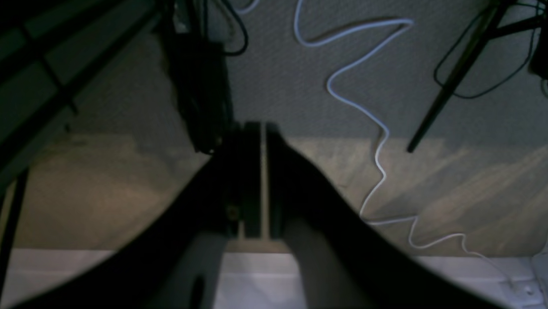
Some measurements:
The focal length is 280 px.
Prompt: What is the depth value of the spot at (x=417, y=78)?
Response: ~44.9 centimeters

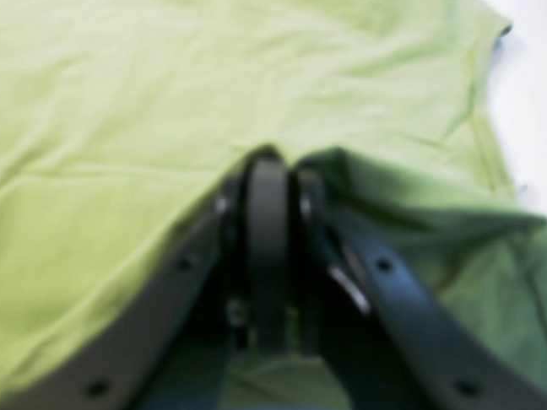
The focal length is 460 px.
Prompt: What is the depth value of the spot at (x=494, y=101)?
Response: ~26.6 centimeters

